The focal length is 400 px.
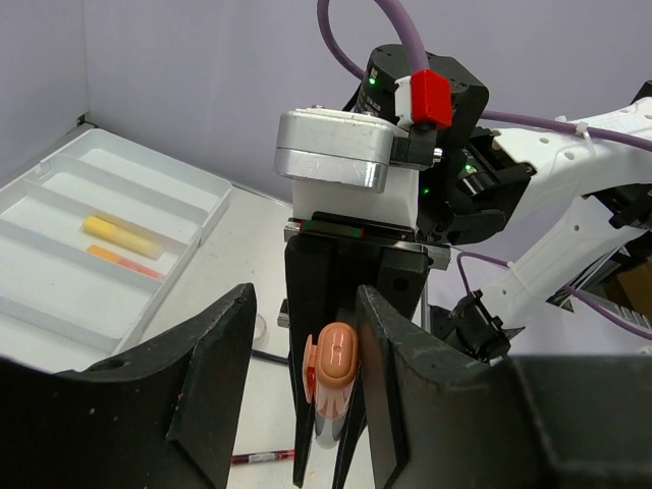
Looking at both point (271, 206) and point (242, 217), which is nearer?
point (242, 217)

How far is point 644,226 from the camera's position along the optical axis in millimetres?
394

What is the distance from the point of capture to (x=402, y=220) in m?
0.19

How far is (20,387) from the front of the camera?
0.131ft

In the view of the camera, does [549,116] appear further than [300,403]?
Yes

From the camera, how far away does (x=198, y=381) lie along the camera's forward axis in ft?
0.28

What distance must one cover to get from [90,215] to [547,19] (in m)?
0.73

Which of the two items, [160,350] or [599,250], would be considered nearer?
[160,350]

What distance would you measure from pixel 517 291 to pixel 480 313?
0.200 feet

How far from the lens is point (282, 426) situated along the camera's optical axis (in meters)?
0.49

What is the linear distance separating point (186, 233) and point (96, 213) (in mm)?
134

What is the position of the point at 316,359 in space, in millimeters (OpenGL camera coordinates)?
(-1, -37, -135)

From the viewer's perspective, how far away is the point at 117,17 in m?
0.68

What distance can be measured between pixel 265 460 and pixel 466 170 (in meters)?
0.38

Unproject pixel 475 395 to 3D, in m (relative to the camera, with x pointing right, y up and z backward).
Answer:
(0.017, -0.016, -0.044)

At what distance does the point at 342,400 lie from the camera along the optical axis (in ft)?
0.47

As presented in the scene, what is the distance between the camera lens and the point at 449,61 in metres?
0.23
